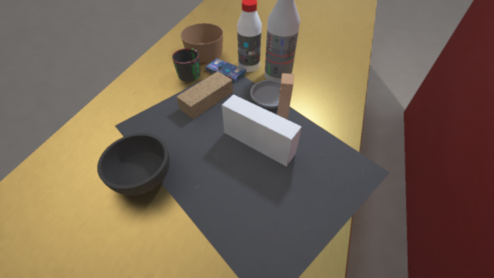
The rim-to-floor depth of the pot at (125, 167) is 33 millimeters.
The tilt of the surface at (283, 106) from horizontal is 90 deg.
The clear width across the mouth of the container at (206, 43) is 96 millimeters.
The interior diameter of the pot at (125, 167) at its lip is 90 millimeters.
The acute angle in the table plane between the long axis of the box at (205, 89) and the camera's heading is 42 deg.
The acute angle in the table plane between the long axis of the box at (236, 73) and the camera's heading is 56 deg.
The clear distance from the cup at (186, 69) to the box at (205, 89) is 45 millimeters.
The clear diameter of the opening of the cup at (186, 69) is 52 millimeters.
